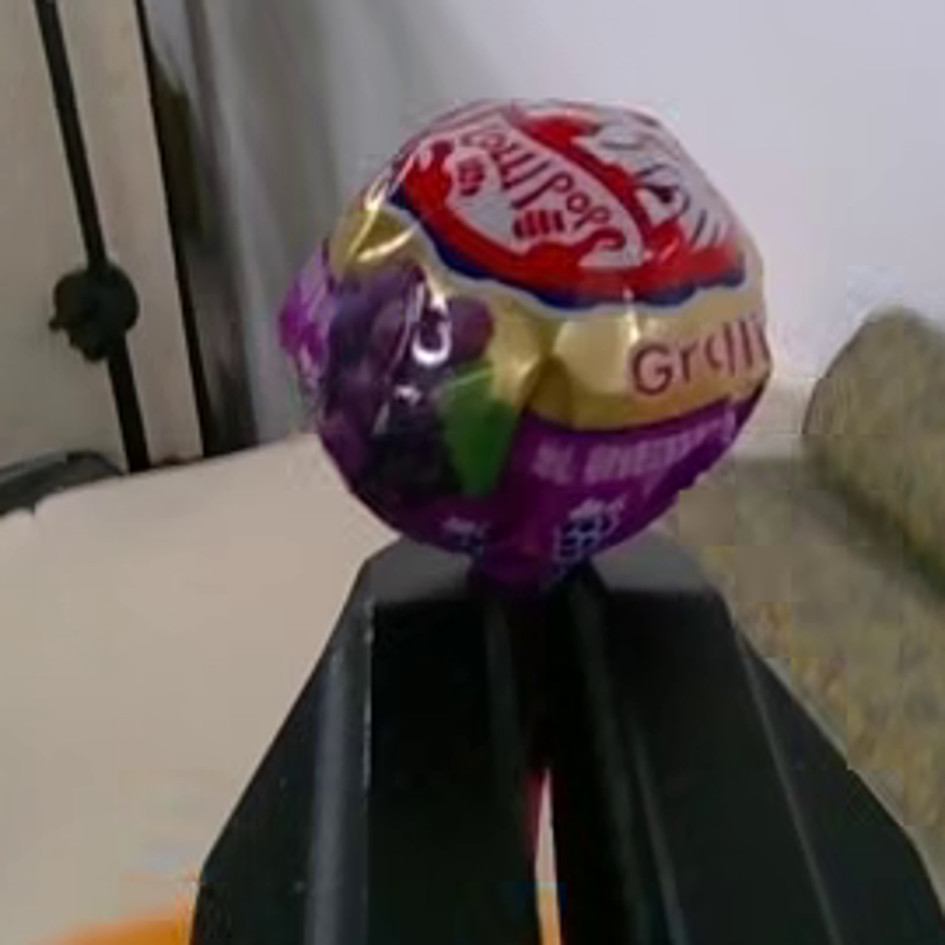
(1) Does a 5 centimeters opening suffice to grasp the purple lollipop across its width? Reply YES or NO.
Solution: YES.
